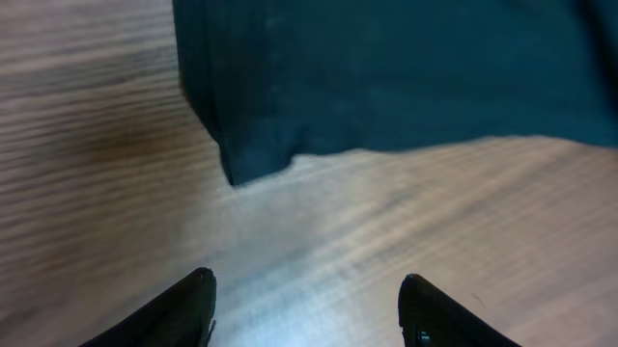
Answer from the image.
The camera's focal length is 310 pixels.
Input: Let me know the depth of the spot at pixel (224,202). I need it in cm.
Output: around 14.9 cm
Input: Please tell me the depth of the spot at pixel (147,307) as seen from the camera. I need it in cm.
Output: around 6.7 cm
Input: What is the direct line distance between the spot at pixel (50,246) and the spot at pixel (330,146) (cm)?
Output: around 13.1 cm
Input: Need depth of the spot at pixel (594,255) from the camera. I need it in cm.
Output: around 23.4 cm
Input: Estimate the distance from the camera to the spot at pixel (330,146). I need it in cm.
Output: around 15.9 cm
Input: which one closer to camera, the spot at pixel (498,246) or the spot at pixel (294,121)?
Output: the spot at pixel (294,121)
